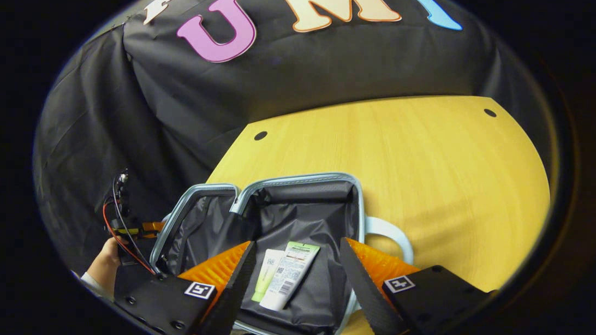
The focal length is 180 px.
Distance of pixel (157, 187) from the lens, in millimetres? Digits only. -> 624
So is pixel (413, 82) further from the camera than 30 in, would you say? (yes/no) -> no
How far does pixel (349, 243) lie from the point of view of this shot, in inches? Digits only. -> 5.0
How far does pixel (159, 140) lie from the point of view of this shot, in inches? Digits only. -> 25.8
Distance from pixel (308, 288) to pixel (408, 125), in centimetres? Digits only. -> 50.6
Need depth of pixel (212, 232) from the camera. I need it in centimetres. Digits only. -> 31.1
